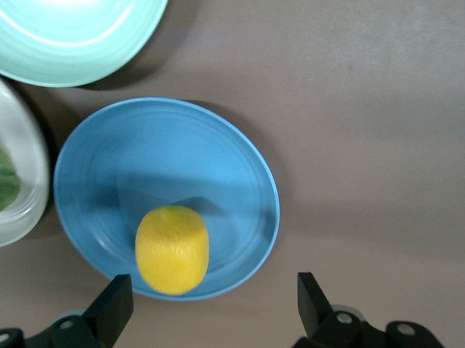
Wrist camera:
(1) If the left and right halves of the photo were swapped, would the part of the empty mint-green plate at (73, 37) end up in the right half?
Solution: yes
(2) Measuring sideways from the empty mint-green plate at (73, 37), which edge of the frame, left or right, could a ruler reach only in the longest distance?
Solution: right
